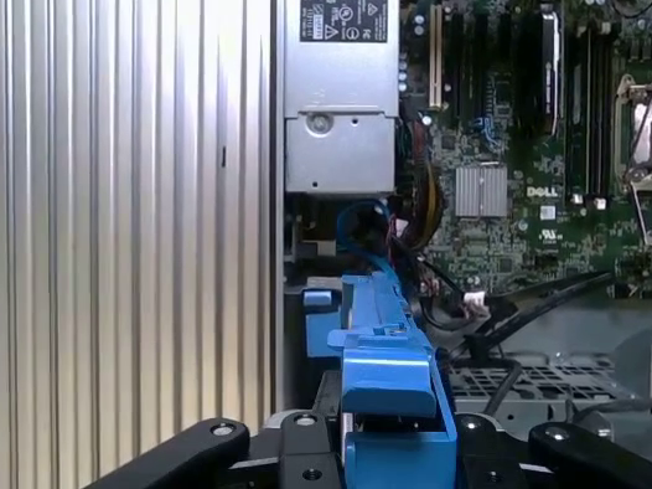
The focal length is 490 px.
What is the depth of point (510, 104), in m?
0.42
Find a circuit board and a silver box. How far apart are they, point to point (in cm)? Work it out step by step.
Circuit board: at (550, 236), depth ≈ 42.2 cm
Silver box: at (341, 81), depth ≈ 27.8 cm
Offset in the image plane ≈ 20.2 cm
Depth offset = 42.2 − 27.8 = 14.4 cm
Distance = √(offset in the image plane² + depth offset²) = √(20.2² + 14.4²) = 24.8 cm
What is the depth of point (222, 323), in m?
0.46
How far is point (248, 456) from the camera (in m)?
0.11
